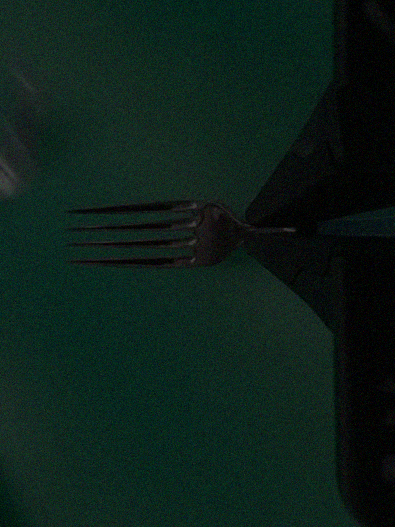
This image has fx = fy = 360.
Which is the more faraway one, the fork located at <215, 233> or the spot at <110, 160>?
the spot at <110, 160>
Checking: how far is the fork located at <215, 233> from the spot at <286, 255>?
about 4.3 centimetres
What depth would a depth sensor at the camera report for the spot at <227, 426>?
about 13.4 centimetres
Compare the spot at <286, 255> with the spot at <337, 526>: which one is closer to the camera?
the spot at <286, 255>
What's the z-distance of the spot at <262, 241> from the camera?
about 9.2 centimetres
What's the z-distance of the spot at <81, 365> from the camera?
about 16.7 centimetres
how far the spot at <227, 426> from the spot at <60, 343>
about 9.1 centimetres
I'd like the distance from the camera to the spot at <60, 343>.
about 17.4 centimetres
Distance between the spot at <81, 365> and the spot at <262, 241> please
about 11.6 centimetres
